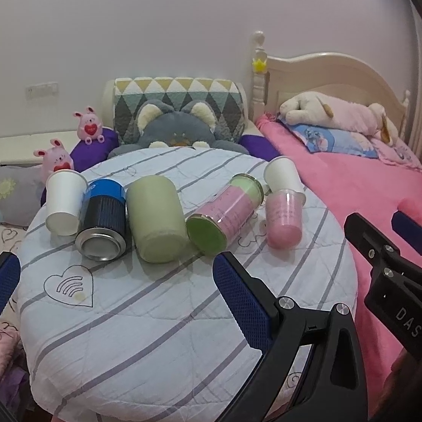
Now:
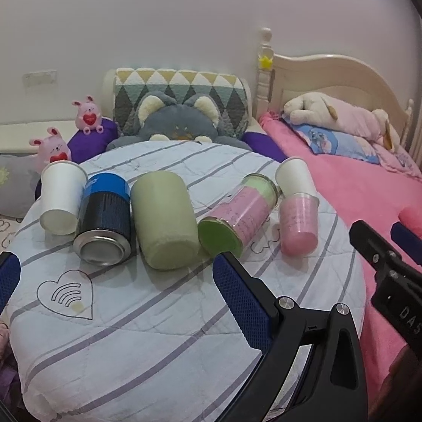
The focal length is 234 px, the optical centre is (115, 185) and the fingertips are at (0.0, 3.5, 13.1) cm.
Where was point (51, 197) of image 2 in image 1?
[55, 201]
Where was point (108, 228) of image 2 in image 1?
[105, 227]
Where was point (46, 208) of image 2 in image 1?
[50, 212]
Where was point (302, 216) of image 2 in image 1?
[286, 211]
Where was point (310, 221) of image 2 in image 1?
[294, 215]
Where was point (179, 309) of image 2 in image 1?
[170, 296]
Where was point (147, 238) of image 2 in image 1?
[139, 235]
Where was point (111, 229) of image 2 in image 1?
[108, 227]
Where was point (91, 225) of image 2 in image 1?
[90, 225]
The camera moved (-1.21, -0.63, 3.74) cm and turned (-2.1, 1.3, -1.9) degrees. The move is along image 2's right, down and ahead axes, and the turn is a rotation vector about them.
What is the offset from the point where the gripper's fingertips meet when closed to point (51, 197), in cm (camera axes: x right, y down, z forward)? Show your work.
Match in image 1: (55, 201)
Lens distortion: small
With the camera's turn undone = (55, 201) rotated by (2.1, -1.3, 1.9) degrees = (49, 190)
Disparity in y = 190 - 197 = -7 px, too small to triangulate
Depth: about 29.1 cm
Right of the camera = (x - centre x) * depth / focal length = (51 - 115) * 29.1 / 234 = -8.0 cm
Down from the camera = (y - centre y) * depth / focal length = (197 - 185) * 29.1 / 234 = 1.5 cm
Offset = (right, down, depth) - fingertips = (-8.0, 1.5, 29.1) - (0.0, 3.5, 13.1) = (-8.0, -2.0, 16.0) cm
Between the fingers? no
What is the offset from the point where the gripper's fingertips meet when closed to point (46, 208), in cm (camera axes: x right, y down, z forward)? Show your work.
Match in image 1: (50, 212)
Lens distortion: small
With the camera's turn undone = (50, 212) rotated by (2.1, -1.3, 1.9) degrees = (44, 201)
Disparity in y = 201 - 208 = -7 px, too small to triangulate
Depth: about 28.3 cm
Right of the camera: about -8.7 cm
Down from the camera: about 2.9 cm
Offset = (right, down, depth) - fingertips = (-8.7, 2.9, 28.3) - (0.0, 3.5, 13.1) = (-8.7, -0.6, 15.2) cm
Between the fingers? no
